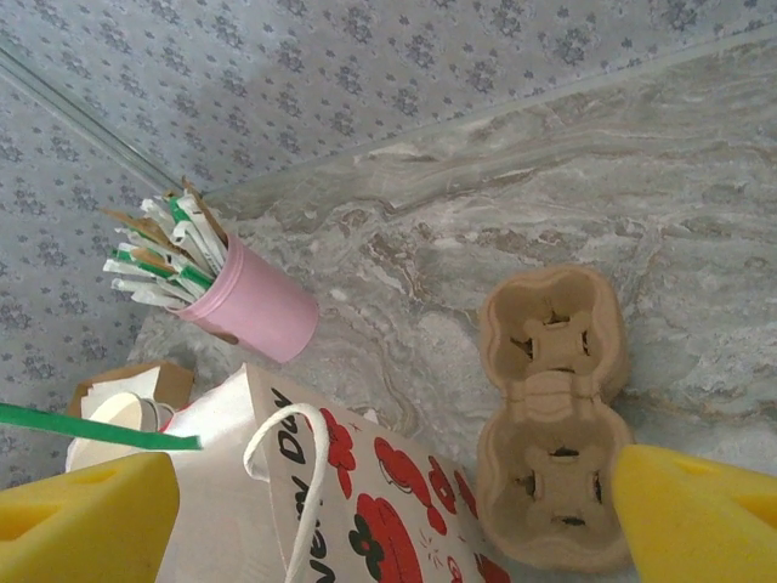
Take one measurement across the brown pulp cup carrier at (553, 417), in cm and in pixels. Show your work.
Actual span ~ 8.8 cm
Opposite edges: (492, 417), (623, 419)
Apparent span = sqrt((623 - 492)**2 + (419 - 417)**2) = 131 px
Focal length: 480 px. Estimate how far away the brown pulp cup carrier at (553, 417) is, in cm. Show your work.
Distance from the camera = focal length * actual span / apparent span = 480 * 8.8 / 131 = 32.2 cm
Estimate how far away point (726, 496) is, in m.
0.07
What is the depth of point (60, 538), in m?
0.06
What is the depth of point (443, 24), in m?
0.57
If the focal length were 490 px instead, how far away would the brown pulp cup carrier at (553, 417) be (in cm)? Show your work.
Distance from the camera = focal length * actual span / apparent span = 490 * 8.8 / 131 = 32.9 cm
